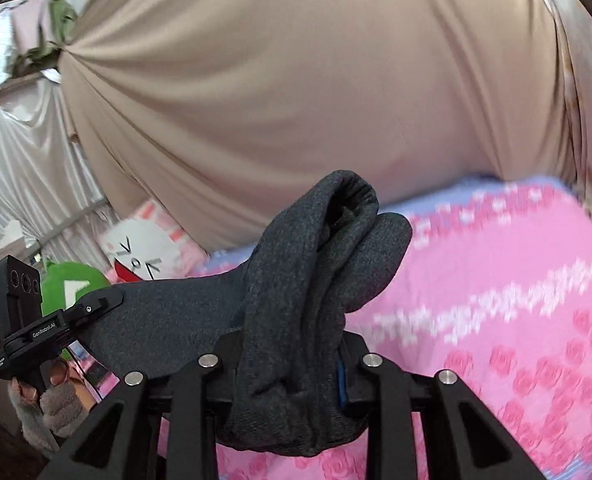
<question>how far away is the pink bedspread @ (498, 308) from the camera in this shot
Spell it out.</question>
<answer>Two hundred forty-seven millimetres</answer>
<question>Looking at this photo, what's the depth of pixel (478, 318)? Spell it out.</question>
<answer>Two hundred fifty-four millimetres</answer>
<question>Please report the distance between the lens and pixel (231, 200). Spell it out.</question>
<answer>Seven hundred twenty-three millimetres</answer>
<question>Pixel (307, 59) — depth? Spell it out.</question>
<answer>Four hundred thirteen millimetres</answer>
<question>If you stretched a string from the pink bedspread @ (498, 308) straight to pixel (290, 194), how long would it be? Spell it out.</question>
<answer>Five hundred twenty millimetres</answer>
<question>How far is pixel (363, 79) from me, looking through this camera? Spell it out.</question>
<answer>Four hundred seventeen millimetres</answer>
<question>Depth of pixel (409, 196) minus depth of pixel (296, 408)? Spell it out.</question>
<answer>Five hundred twenty-one millimetres</answer>
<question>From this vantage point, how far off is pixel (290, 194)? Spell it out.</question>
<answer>Six hundred thirty-four millimetres</answer>
